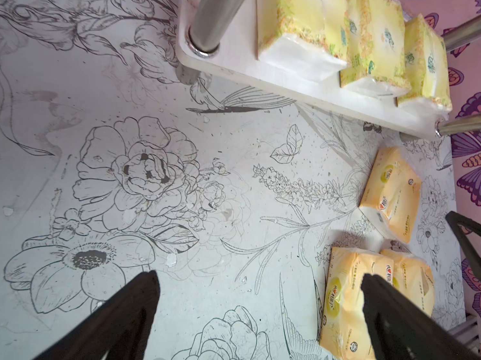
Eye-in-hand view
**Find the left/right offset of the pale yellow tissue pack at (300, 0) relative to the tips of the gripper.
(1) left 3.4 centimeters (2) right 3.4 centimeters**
(2)

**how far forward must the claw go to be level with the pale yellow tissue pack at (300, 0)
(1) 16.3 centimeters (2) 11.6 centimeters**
(1)

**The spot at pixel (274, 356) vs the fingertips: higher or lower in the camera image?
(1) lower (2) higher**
(1)

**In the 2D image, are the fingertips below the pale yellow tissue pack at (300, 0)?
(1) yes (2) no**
(1)

